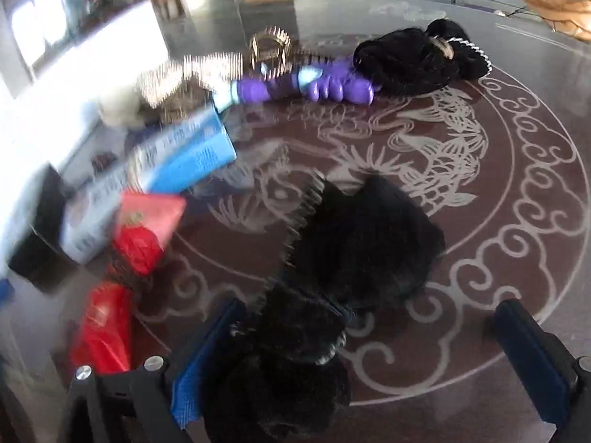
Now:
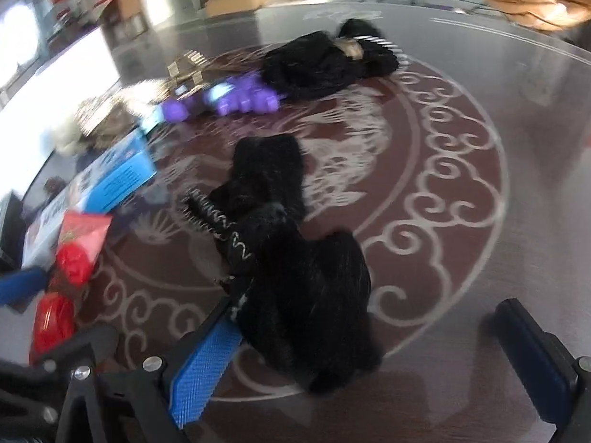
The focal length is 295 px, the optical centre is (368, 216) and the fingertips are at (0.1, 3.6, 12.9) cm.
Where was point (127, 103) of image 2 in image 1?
[200, 77]
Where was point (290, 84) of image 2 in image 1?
[389, 77]
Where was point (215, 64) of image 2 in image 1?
[292, 47]
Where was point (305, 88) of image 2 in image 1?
[404, 83]
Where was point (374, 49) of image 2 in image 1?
[465, 52]
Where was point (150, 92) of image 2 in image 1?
[224, 68]
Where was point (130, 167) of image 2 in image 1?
[209, 146]
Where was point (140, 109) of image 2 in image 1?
[215, 85]
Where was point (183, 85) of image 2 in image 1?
[264, 64]
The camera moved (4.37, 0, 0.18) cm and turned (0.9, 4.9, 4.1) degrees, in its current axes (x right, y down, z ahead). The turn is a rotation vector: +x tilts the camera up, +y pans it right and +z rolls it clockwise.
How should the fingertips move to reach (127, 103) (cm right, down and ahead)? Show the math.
Same point in image 1: (200, 77)
Lens distortion: too large to triangulate
Estimated depth ≈ 16.0 cm
Right of the camera ≈ -19.0 cm
Down from the camera ≈ -8.9 cm
Offset = (right, down, depth) − fingertips = (-19.0, -8.9, 16.0) − (0.1, 3.6, 12.9) = (-19.1, -12.5, 3.1) cm
Between the fingers? no
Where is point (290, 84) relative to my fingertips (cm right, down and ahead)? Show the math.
Same point in image 1: (389, 77)
Lens distortion: too large to triangulate
Estimated depth ≈ 17.3 cm
Right of the camera ≈ -5.1 cm
Down from the camera ≈ -8.6 cm
Offset = (right, down, depth) − fingertips = (-5.1, -8.6, 17.3) − (0.1, 3.6, 12.9) = (-5.2, -12.2, 4.4) cm
Between the fingers? no
